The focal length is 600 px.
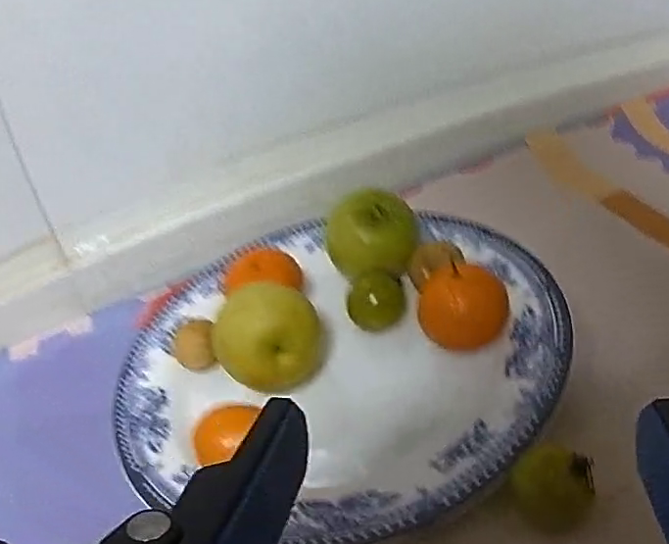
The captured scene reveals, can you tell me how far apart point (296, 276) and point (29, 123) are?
0.582 ft

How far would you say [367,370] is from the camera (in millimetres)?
272

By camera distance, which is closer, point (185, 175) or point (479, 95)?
point (185, 175)

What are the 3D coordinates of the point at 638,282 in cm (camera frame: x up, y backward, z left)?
(-0.6, -27.1, -15.0)

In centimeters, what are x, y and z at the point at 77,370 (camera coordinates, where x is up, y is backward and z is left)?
(-5.6, -32.0, 14.9)

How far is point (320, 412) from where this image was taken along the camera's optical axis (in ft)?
0.847

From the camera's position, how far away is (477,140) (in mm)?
383

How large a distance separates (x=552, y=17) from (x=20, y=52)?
340 mm

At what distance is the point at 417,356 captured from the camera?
0.887ft

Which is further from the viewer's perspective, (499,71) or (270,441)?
(499,71)

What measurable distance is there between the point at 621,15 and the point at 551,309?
27.1cm

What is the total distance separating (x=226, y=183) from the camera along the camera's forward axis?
0.359 m

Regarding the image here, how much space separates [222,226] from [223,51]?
4.03 inches

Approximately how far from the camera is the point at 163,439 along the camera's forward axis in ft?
0.844

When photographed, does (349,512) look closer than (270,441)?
No

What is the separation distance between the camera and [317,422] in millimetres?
253

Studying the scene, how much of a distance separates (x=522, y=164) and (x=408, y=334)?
164mm

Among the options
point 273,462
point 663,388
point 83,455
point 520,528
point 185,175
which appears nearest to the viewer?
point 273,462

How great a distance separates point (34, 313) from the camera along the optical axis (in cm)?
34.2

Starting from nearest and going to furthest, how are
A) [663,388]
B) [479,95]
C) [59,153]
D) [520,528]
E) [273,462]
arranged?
[273,462] → [520,528] → [663,388] → [59,153] → [479,95]

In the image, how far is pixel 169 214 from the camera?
358mm

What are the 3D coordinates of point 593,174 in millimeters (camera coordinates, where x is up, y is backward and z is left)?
(63, -360, -166)

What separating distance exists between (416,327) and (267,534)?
0.199 meters
